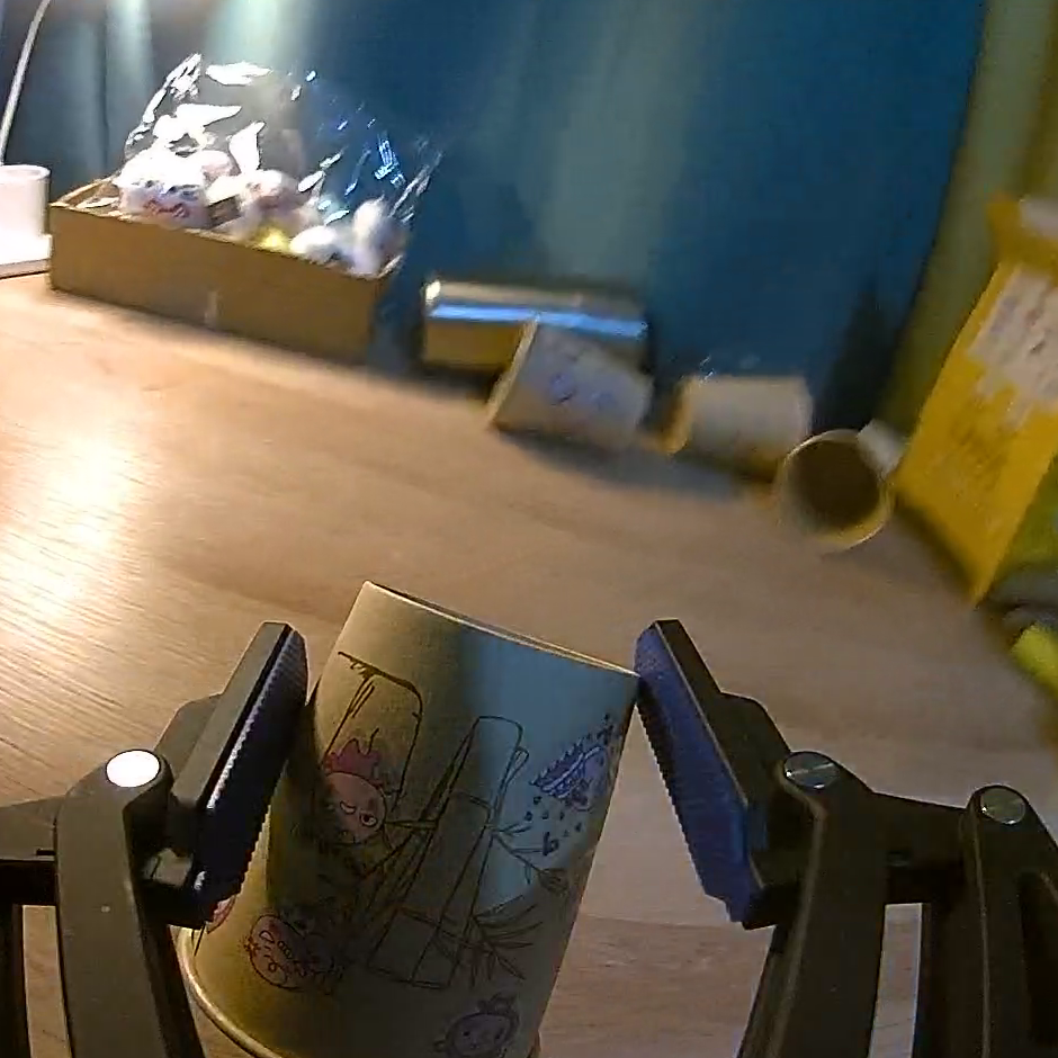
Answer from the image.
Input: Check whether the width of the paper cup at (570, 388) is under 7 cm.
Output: yes
